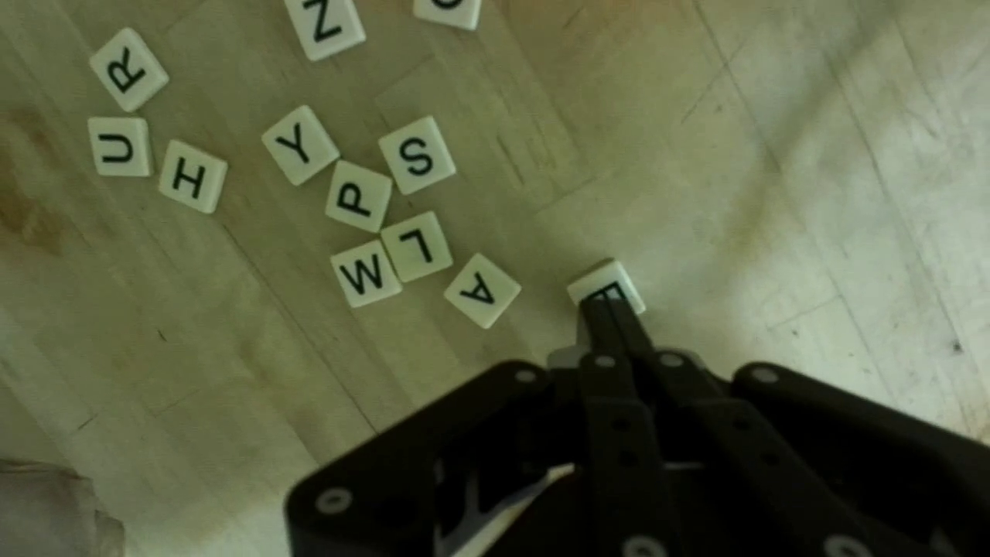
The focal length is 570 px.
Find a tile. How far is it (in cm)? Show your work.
Location: (483, 291)
Endpoints: (460, 273), (505, 310)
Span in the image = √((505 − 460)² + (310 − 273)²) = 58 px
True span ≈ 1.9 cm
Distance from the camera = focal length × true span / span in the image = 570 × 1.9 / 58 = 18.7 cm
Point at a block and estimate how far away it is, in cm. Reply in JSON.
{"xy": [125, 64], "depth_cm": 17.8}
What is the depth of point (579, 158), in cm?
17.2
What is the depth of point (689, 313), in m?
0.18
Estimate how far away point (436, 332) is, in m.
0.19
